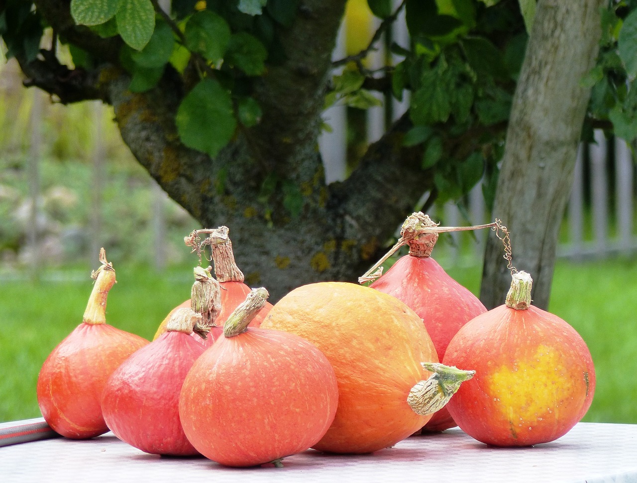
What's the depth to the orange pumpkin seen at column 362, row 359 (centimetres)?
121
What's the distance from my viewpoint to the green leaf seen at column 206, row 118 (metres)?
1.61
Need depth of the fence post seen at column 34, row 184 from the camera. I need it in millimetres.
4677
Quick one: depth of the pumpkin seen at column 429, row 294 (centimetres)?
134
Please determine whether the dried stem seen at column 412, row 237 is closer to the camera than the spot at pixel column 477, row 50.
yep
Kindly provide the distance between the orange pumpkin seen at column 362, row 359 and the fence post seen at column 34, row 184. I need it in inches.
145
